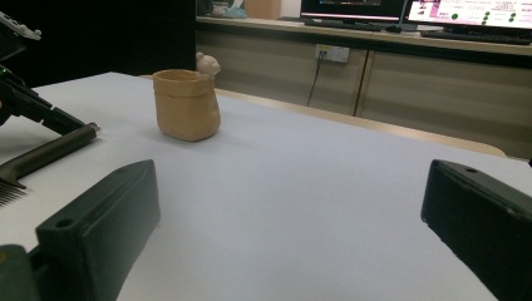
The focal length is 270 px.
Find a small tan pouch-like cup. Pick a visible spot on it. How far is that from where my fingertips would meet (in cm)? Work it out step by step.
Where the fingertips would meet: pixel (287, 171), depth ≈ 11.2 cm
Small tan pouch-like cup: pixel (183, 87), depth ≈ 31.9 cm
Forward = object depth − fingertip depth = 31.9 − 11.2 = 20.7 cm
Right of the fingertips ≈ -10.4 cm
Down from the fingertips ≈ -8.3 cm
Total distance = √(forward² + right² + down²) = √(20.7² + (-10.4)² + (-8.3)²) = 24.6 cm
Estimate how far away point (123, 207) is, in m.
0.066
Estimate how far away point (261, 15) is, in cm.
212.8
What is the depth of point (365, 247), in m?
0.211
